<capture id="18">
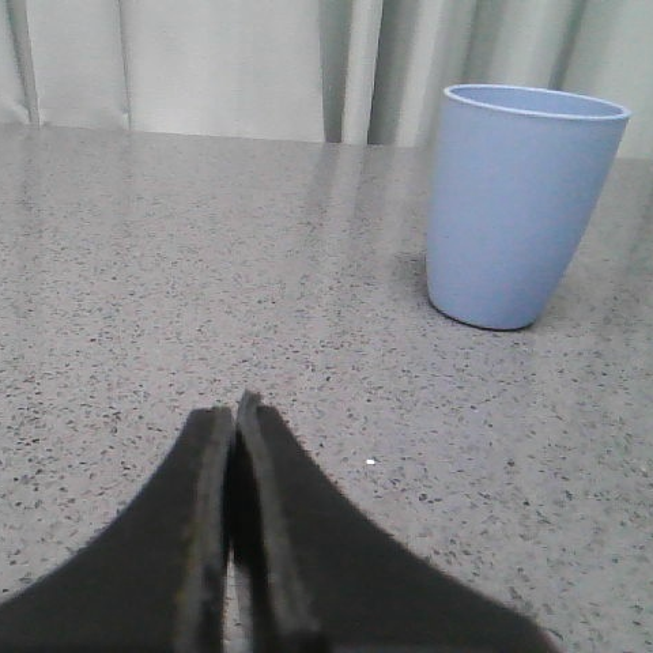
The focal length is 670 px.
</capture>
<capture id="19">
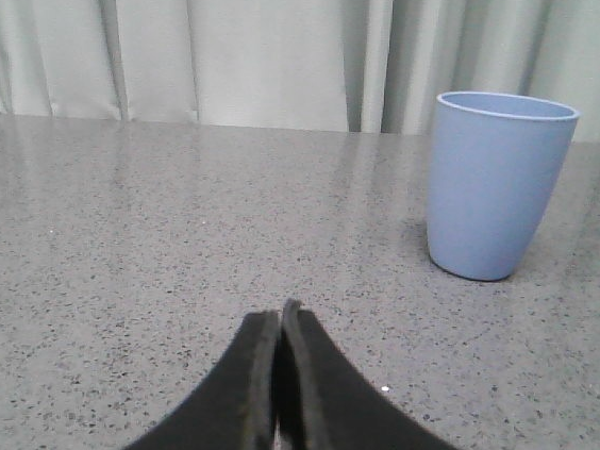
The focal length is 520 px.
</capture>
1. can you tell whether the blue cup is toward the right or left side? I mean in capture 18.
Right.
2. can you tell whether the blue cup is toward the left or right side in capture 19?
Right.
